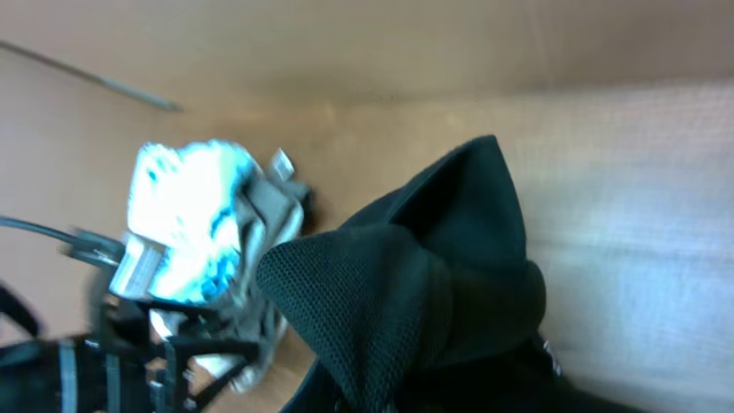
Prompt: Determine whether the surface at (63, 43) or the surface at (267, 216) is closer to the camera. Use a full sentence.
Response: Of the two, the surface at (63, 43) and the surface at (267, 216), the one nearest the camera is the surface at (267, 216).

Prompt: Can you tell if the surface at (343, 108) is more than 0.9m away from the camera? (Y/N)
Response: N

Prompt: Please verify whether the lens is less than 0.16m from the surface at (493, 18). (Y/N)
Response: N

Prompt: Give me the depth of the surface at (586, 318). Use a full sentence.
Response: The z-distance from the camera to the surface at (586, 318) is 0.332m.

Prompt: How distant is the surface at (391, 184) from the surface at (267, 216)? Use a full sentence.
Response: The vector from the surface at (267, 216) to the surface at (391, 184) has a length of 0.158m.

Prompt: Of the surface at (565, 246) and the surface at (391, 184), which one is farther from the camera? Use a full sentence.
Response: In terms of distance to the camera, between the surface at (391, 184) and the surface at (565, 246) the larger belongs to the surface at (391, 184).

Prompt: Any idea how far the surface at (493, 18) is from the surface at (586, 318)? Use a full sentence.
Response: The surface at (493, 18) and the surface at (586, 318) are 0.273m apart.

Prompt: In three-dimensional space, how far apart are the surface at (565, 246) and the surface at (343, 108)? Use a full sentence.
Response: As the crow flies, the surface at (565, 246) to the surface at (343, 108) is 0.345m.

